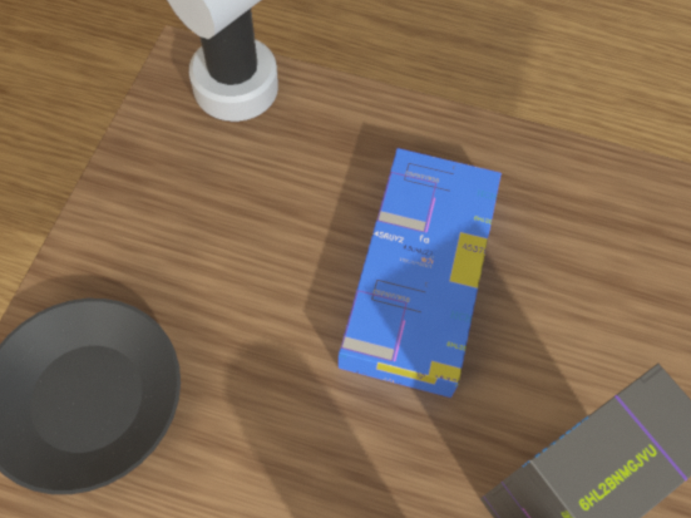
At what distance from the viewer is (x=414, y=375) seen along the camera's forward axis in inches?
21.94

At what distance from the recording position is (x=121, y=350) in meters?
0.589

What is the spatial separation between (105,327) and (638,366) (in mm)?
434

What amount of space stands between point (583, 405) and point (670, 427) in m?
0.161

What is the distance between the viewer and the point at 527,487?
1.445ft

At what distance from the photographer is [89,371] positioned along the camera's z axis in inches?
22.89

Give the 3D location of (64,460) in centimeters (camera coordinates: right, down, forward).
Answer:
(-20.8, 14.9, 54.7)

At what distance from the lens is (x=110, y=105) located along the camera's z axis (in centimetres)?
174.5

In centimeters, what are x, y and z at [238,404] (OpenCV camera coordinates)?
(-8.3, 11.4, 57.7)

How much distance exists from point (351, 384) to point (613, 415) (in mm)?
221

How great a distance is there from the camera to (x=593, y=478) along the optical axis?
40.9cm

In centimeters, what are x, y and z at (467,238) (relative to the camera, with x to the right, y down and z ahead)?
(10.0, -1.7, 60.2)

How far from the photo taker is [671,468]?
0.412 metres

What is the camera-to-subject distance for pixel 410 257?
593 millimetres

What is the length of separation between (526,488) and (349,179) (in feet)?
1.074

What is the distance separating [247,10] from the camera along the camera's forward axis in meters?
0.608
